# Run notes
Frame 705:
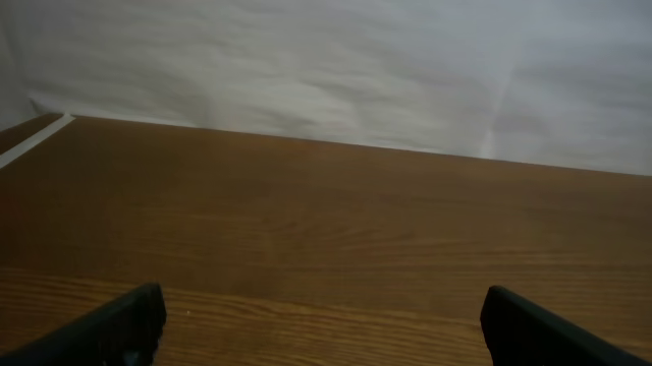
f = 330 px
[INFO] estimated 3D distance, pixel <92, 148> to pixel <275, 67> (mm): 333
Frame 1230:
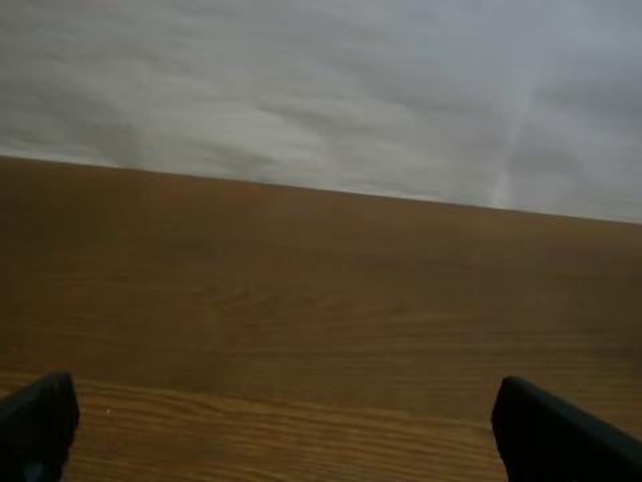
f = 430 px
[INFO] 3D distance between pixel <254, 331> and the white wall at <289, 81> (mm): 351
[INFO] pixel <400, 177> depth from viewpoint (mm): 634
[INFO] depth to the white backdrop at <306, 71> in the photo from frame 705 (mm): 579
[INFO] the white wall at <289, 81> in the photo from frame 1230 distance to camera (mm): 566
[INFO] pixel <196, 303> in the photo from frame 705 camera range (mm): 298
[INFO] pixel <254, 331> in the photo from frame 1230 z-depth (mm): 362
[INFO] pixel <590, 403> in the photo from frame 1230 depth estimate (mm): 346
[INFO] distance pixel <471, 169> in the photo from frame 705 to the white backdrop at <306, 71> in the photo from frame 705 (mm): 339
